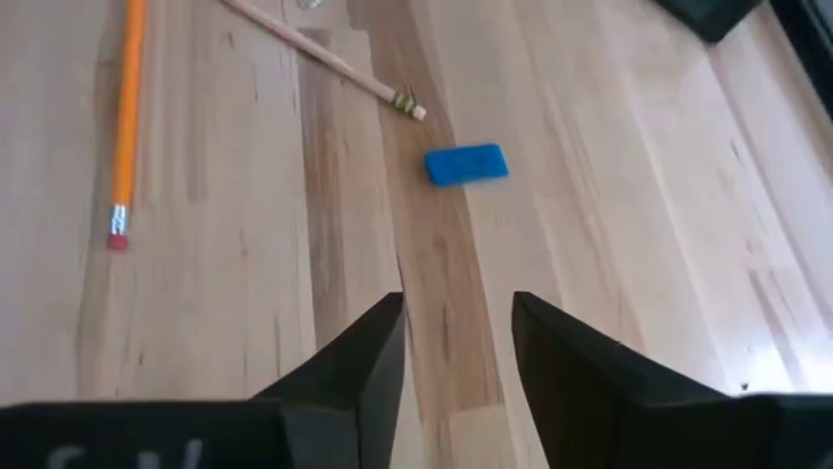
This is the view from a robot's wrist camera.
Operator: Tell me the along-axis distance from the gripper's tips to the eraser at (467, 162). Measure in cm.
Robot: 14.5 cm
Operator: The eraser at (467, 162) on the left side of the tool?
Robot: no
